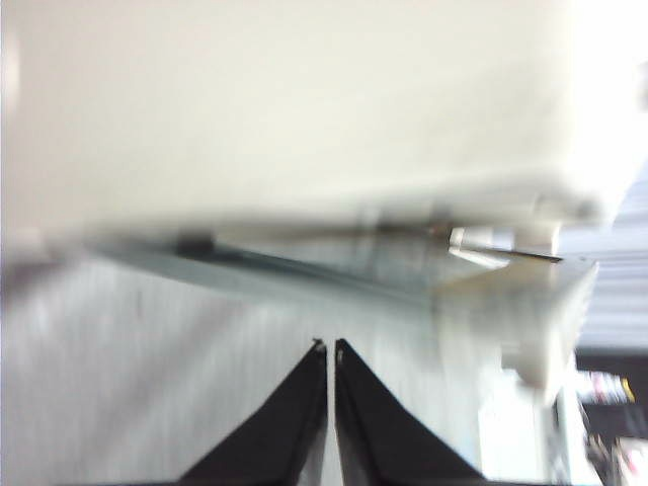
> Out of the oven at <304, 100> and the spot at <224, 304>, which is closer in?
The oven at <304, 100> is in front.
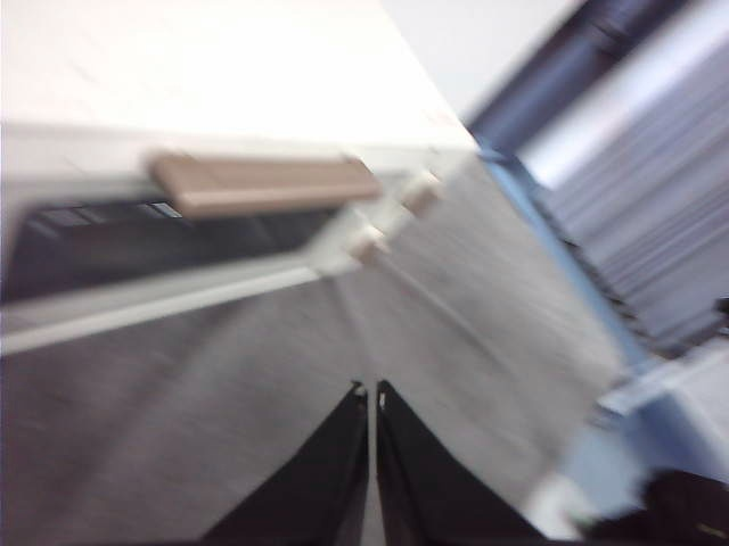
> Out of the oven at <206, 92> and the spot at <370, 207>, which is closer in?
The oven at <206, 92> is in front.
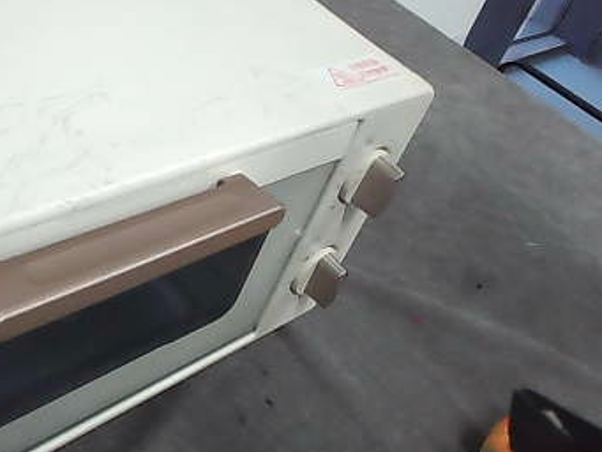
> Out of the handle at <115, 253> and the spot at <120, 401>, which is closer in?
The handle at <115, 253> is in front.
